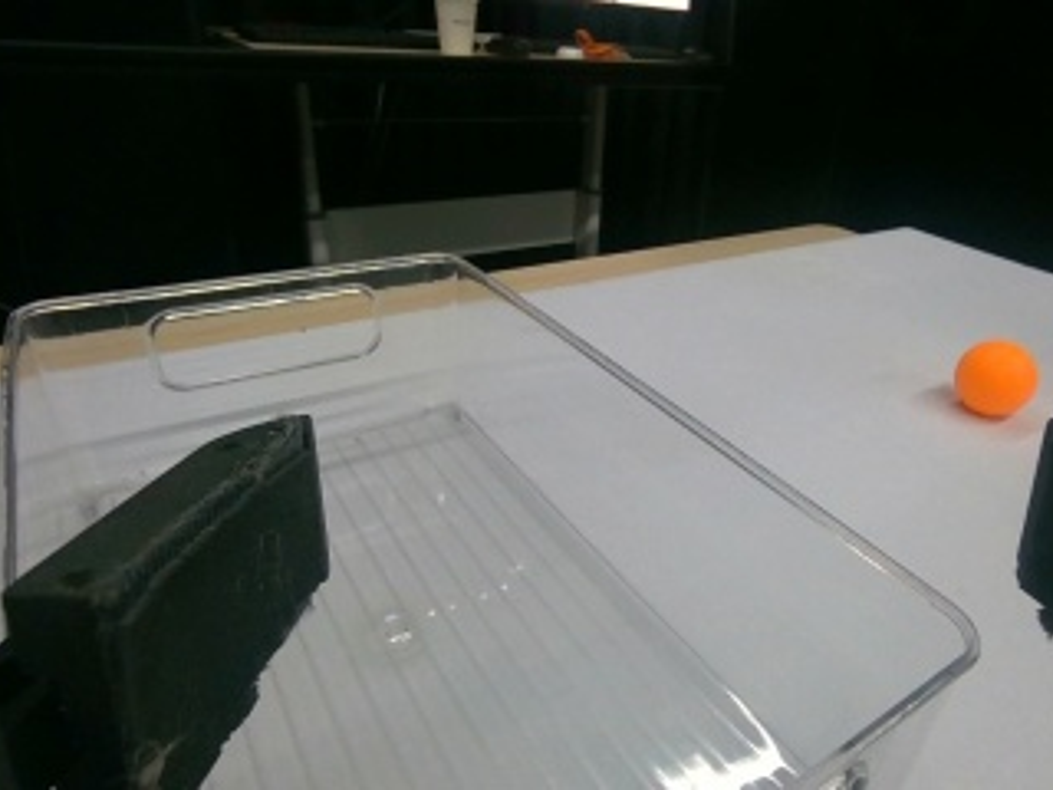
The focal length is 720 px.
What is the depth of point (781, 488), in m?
0.180
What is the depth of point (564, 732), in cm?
20.4
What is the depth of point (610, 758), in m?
0.198
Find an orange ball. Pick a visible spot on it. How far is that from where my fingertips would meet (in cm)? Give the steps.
Where the fingertips would meet: pixel (669, 442), depth ≈ 11.4 cm
Orange ball: pixel (998, 370), depth ≈ 37.0 cm
Ahead = object depth - fingertip depth = 37.0 - 11.4 = 25.6 cm
Right of the fingertips ≈ 19.3 cm
Down from the fingertips ≈ -2.1 cm
Total distance = √(ahead² + right² + down²) = √(25.6² + 19.3² + (-2.1)²) = 32.1 cm
